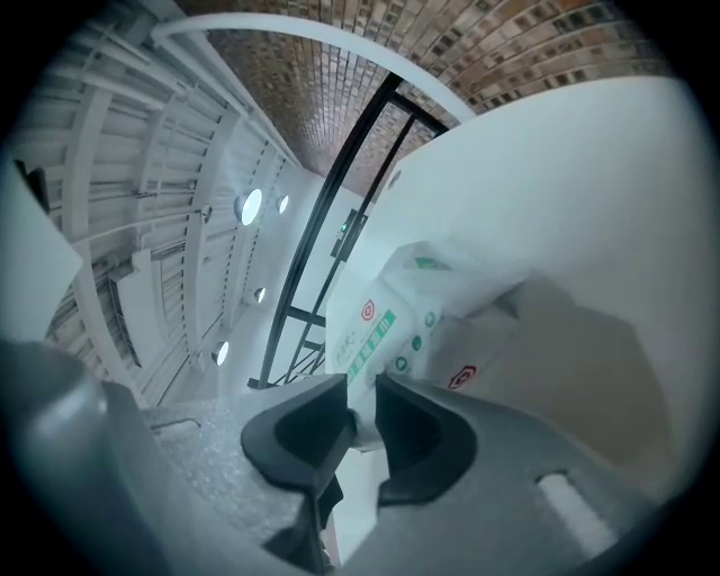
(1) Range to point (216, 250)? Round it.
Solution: Around 3.2 metres
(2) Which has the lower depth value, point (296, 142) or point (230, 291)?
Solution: Point (296, 142)
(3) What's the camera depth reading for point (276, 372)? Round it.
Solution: Around 4.6 metres
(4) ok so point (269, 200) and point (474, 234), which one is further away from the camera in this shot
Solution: Point (269, 200)
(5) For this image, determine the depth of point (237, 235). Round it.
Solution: Around 3.8 metres
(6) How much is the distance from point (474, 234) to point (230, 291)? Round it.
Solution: Around 5.9 metres
